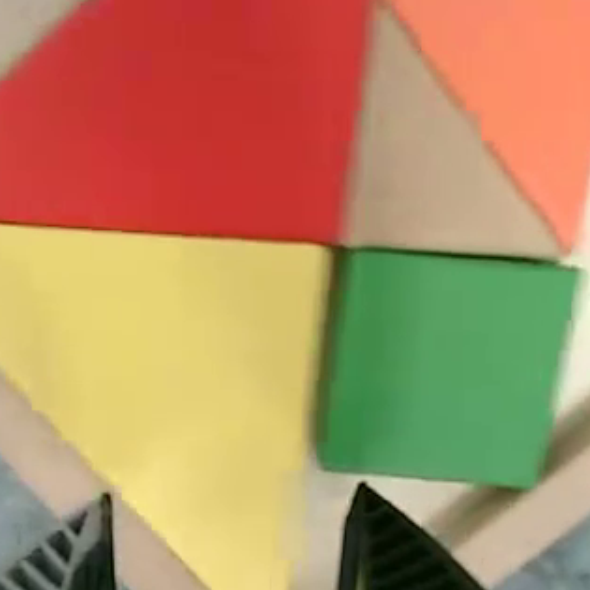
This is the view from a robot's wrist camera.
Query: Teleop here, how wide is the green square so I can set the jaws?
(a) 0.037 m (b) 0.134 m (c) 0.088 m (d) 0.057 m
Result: a
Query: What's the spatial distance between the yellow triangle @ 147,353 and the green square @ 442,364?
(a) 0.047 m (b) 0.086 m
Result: a
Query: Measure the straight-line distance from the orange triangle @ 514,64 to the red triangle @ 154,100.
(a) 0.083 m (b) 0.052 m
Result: b
